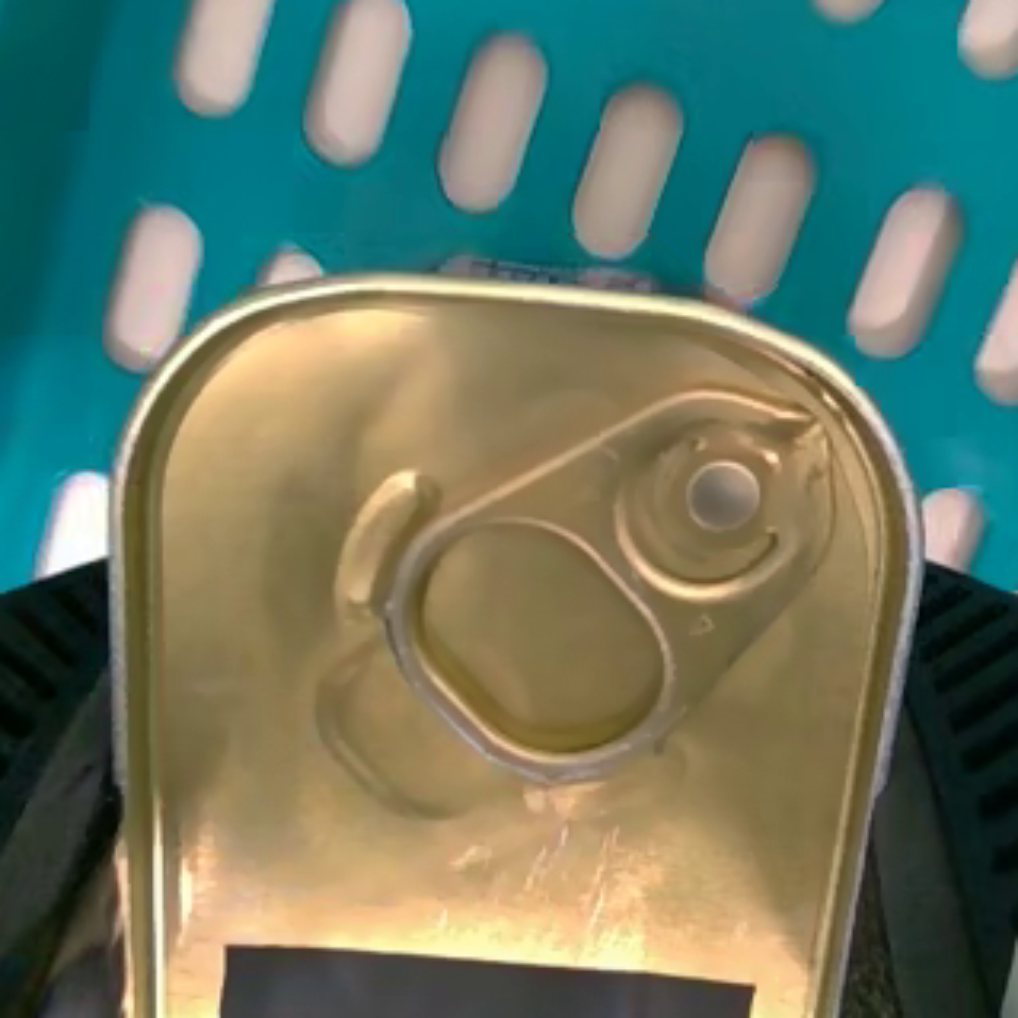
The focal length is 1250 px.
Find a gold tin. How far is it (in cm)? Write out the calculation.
Pixel: (493, 856)
Endpoints: (119, 764), (872, 764)
Apparent size = 872 - 119 = 753 px
True size ≈ 5.6 cm
Depth = focal length × true size / apparent size = 1250 × 5.6 / 753 = 9.3 cm
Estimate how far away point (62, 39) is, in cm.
14.6
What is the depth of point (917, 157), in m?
0.160
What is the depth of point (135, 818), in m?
0.093
